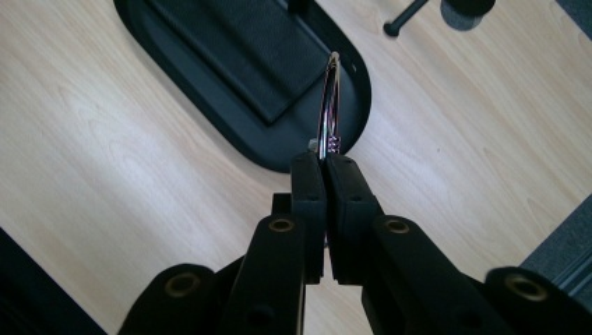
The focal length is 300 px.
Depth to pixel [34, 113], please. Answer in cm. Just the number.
30.9
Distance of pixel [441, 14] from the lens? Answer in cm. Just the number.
33.1
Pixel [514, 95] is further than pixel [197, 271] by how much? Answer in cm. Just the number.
27.4
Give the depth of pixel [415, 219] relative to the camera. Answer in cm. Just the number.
32.8
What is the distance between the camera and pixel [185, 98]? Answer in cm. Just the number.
31.6
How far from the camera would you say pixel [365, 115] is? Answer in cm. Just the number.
31.1
